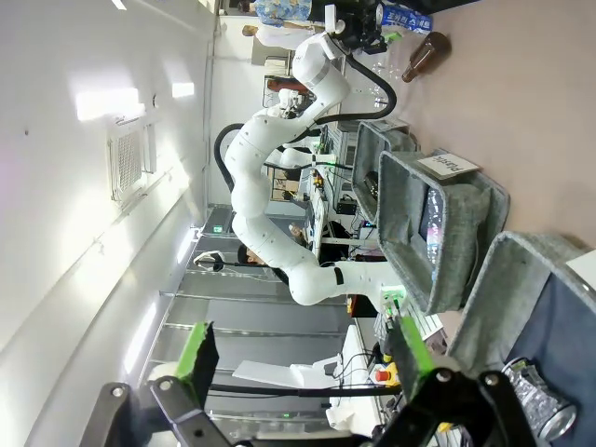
### quick q: the spot at pixel [199, 92] under 10 metres from the cam?
yep

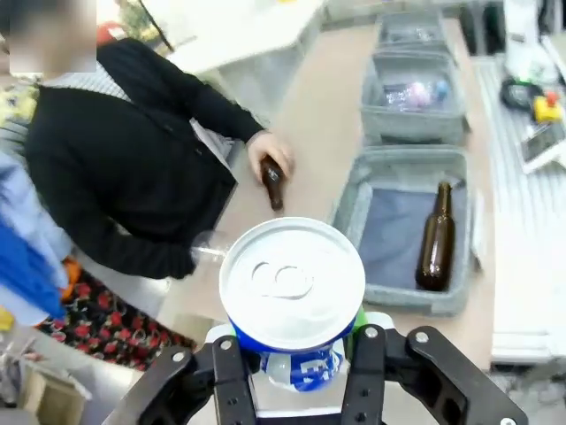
### quick q: the blue-and-white can at pixel [292, 287] under 0.2 metres from the cam?
yep

